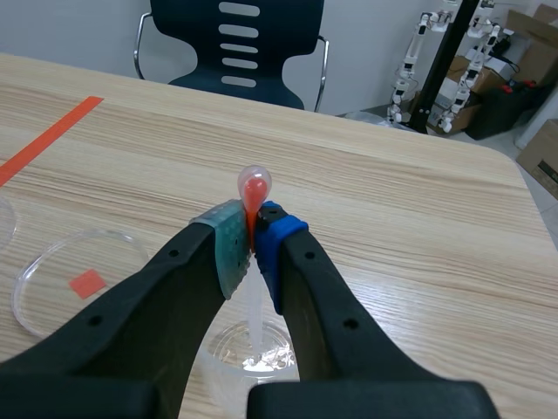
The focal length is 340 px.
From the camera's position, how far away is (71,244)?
0.903 feet

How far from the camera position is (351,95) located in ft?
5.39

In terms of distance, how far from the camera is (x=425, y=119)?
1.66 metres

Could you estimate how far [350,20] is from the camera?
1345 millimetres

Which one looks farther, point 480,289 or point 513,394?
point 480,289

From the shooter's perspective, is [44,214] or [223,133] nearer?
[44,214]

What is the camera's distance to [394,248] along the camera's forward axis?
0.31 metres

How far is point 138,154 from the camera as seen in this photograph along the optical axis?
36.0 cm

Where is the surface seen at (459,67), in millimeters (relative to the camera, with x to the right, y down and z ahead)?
(894, -716, 1726)

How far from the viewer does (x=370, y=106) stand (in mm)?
1747

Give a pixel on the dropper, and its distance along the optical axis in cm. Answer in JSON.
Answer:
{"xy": [255, 188], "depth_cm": 12.0}

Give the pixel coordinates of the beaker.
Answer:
[228, 348]

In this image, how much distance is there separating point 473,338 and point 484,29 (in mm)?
1488

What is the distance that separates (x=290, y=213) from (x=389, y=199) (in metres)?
0.11

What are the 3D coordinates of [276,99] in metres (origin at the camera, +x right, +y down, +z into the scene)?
(-0.022, -0.322, 1.021)

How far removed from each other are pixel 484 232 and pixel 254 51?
855 mm

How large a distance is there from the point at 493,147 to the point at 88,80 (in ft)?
6.21

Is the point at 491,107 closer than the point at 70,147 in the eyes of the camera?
No

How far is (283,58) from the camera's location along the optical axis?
39.06 inches
